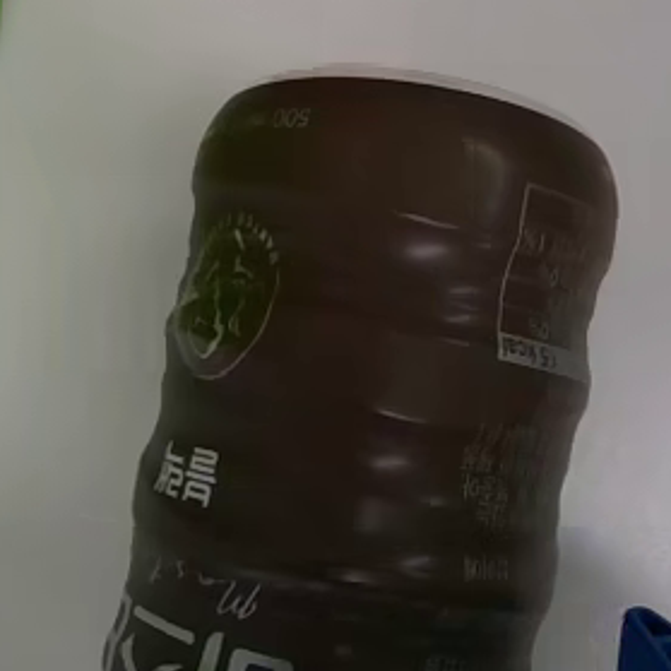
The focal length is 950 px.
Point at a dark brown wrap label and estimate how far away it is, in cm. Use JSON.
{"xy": [357, 588], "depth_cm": 12.4}
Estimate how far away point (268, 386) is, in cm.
12.8
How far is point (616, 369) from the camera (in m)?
0.176
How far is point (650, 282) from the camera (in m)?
0.176
